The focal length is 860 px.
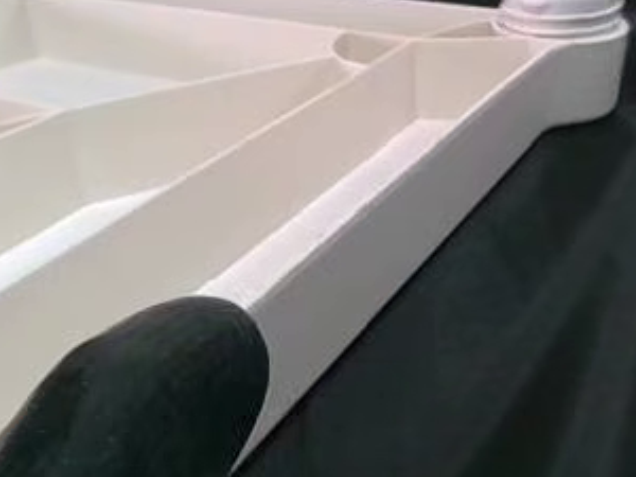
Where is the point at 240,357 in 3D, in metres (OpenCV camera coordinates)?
(-0.008, 0.013, 0.096)

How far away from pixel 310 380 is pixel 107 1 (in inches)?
8.95

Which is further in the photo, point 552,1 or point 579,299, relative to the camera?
point 552,1

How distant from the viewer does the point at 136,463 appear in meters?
0.071

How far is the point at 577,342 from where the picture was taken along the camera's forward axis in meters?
0.201

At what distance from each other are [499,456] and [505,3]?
19.7 cm

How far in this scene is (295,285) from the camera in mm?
190

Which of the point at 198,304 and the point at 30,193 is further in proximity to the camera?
the point at 30,193

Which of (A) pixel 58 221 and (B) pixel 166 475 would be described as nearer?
(B) pixel 166 475

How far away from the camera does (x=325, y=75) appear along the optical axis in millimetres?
298

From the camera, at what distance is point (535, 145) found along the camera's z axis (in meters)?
0.304

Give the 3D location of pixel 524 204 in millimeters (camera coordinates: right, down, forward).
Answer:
(65, -11, 263)

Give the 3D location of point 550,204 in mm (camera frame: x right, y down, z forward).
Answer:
(72, -11, 260)

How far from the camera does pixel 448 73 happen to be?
311mm

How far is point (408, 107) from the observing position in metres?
0.314

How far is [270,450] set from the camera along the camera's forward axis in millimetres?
186

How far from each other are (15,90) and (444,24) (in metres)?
0.185

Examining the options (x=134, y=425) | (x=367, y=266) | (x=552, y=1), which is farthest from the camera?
(x=552, y=1)

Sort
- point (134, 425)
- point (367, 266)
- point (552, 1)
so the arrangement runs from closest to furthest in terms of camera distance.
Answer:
point (134, 425) → point (367, 266) → point (552, 1)

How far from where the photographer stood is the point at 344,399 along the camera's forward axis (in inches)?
7.77

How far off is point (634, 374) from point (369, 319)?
2.66 inches

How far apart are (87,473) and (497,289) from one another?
17.1cm

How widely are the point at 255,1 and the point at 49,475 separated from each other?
31.7 cm
